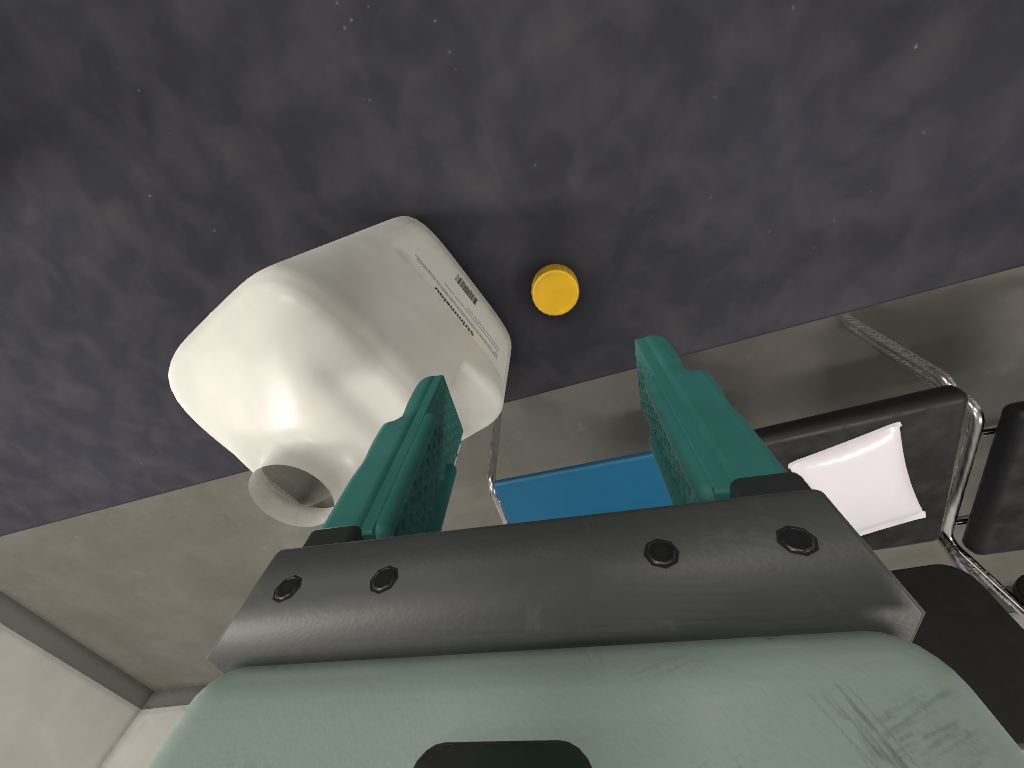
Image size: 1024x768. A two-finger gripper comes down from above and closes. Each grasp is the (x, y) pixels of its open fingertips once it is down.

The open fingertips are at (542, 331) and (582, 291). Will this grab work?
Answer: No

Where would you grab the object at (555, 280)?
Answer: [[531, 268], [576, 307]]

